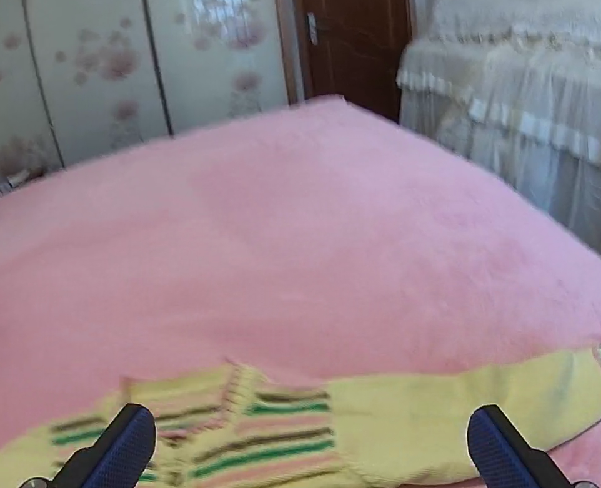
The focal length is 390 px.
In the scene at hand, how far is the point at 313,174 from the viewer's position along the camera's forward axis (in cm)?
79.4

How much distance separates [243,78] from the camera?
6.733 ft

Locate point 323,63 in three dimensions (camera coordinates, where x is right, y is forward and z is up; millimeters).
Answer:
(162, 2656, 1361)

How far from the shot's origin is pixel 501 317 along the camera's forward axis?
0.370 m

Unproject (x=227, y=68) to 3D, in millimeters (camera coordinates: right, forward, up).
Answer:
(-412, 2005, 1010)

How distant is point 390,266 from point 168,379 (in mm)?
296

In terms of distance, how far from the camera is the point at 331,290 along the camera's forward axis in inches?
17.84

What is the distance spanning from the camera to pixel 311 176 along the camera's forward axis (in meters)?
0.782

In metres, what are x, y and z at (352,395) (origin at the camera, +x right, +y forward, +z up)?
(0.045, 0.312, -0.130)

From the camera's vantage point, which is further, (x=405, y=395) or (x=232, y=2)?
(x=232, y=2)

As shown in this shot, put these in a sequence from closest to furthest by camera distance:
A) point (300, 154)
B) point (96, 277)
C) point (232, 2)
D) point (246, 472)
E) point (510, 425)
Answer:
point (510, 425), point (246, 472), point (96, 277), point (300, 154), point (232, 2)

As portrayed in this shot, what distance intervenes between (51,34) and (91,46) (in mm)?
286

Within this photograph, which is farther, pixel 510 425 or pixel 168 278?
pixel 168 278

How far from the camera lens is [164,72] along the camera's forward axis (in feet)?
6.327

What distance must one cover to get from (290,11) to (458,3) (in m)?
1.339

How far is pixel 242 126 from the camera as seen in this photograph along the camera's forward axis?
133.6 cm

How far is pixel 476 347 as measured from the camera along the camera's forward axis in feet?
1.122

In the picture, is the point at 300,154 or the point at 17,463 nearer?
the point at 17,463

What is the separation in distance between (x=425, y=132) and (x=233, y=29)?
3.893 ft

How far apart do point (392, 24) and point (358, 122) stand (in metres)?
2.048

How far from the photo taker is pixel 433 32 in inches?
64.79

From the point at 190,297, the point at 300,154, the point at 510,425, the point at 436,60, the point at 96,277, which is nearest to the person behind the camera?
the point at 510,425

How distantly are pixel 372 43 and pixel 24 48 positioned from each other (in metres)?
2.385
